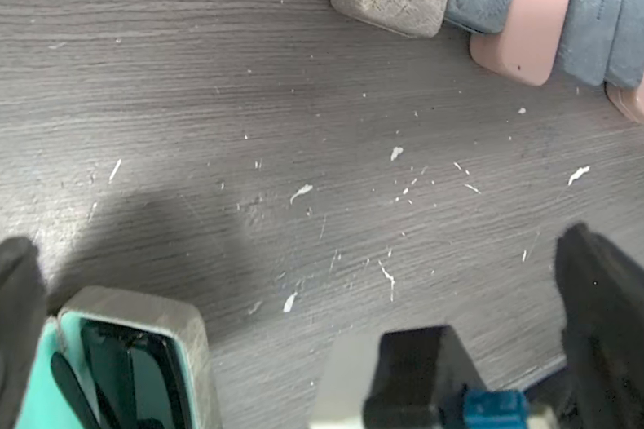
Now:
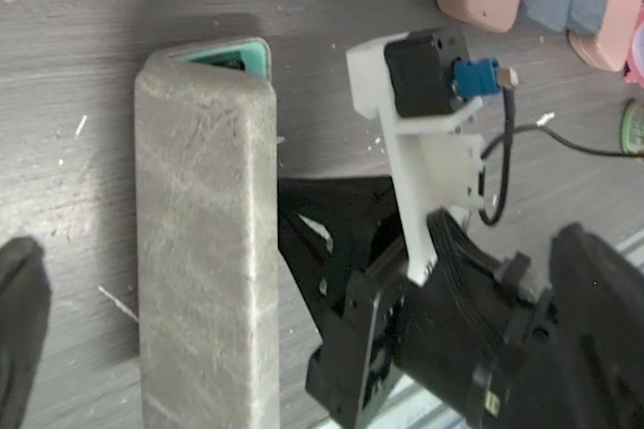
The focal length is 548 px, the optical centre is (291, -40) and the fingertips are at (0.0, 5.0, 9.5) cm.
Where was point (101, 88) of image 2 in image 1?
[136, 134]
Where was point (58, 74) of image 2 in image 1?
[95, 119]
